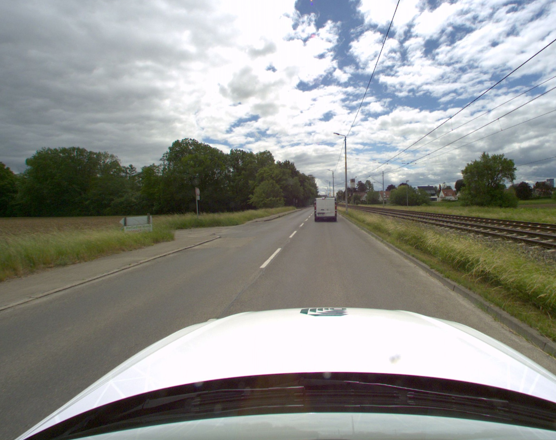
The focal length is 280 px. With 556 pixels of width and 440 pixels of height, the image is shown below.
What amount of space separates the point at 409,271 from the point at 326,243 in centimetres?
463

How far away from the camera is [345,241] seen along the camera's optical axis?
1100 cm

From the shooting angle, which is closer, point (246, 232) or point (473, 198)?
point (246, 232)

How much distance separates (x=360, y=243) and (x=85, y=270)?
26.8 ft

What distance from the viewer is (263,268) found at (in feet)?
22.6

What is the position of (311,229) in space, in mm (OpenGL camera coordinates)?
(2000, -537, -16126)

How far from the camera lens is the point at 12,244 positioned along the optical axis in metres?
7.90

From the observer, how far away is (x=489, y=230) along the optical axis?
13.0 meters

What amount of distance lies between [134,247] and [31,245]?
9.93 ft

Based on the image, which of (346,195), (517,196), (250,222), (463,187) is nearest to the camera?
(250,222)

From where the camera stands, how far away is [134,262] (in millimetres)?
8777

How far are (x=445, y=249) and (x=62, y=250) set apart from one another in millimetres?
10266

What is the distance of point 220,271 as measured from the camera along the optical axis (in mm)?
6965

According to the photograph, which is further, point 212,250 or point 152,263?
point 212,250

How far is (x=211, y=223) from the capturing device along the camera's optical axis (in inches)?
907

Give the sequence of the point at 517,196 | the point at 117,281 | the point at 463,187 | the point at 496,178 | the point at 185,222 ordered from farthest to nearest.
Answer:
the point at 463,187 > the point at 496,178 > the point at 517,196 > the point at 185,222 > the point at 117,281

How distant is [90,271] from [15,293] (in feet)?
5.34

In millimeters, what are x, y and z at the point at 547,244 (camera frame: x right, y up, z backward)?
(8624, -819, -7951)

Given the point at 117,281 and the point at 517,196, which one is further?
the point at 517,196

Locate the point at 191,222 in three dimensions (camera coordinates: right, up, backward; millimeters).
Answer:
(-6195, -126, -22321)

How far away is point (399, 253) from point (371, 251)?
2.77ft

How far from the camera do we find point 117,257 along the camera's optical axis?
9891 millimetres

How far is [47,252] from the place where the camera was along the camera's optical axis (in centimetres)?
865
